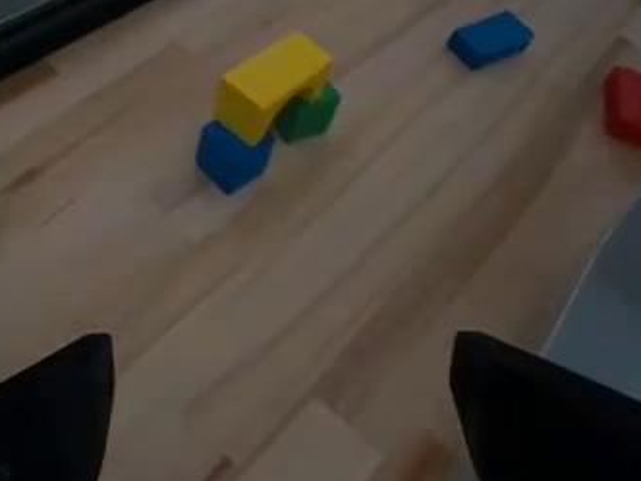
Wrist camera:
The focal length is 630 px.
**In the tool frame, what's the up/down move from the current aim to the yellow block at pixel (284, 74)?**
up 1.3 inches

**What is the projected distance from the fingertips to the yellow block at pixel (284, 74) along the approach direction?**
9.4 inches

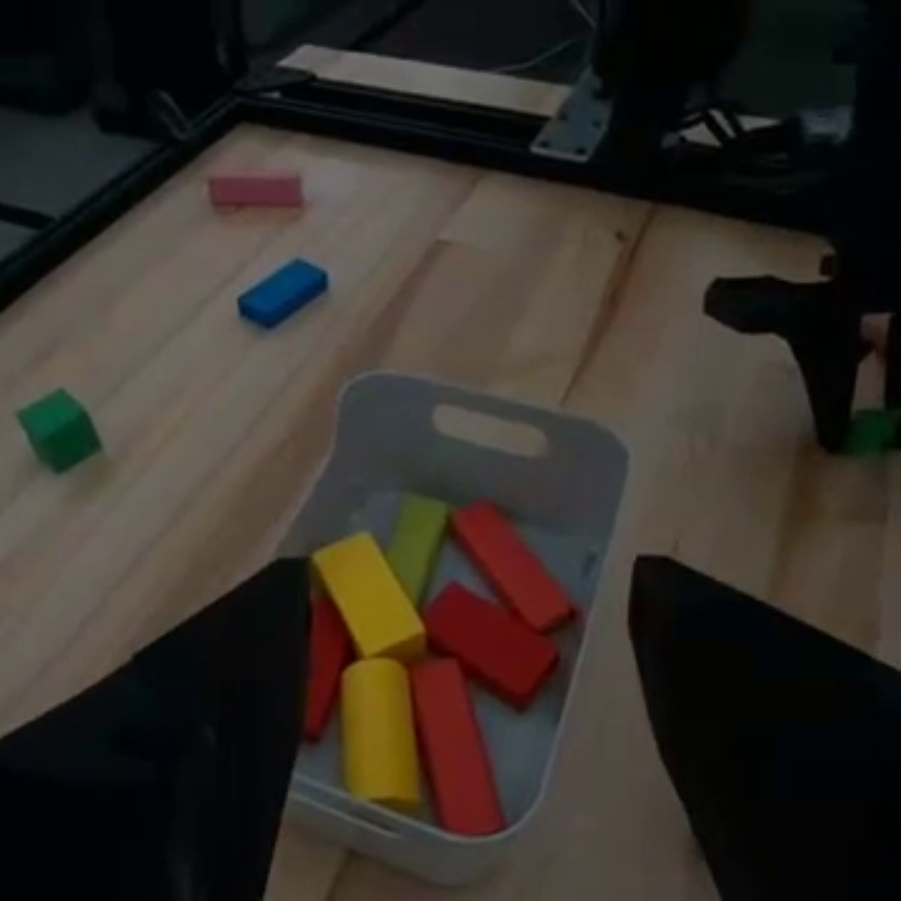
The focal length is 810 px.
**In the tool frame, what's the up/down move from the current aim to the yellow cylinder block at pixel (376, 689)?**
down 5.9 inches

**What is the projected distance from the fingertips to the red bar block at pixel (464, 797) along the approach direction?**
6.2 inches

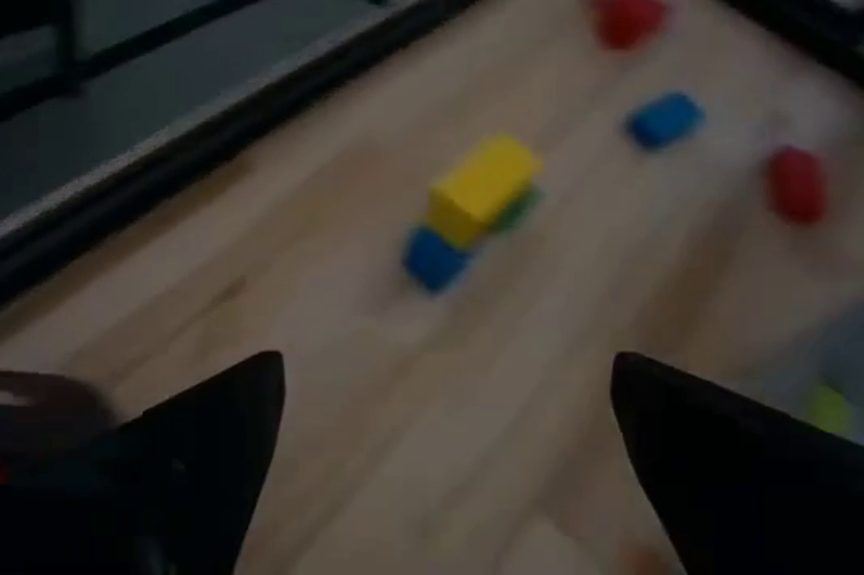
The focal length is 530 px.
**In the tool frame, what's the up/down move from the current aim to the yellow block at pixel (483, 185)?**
up 0.6 inches

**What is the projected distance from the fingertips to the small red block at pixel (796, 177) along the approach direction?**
11.7 inches

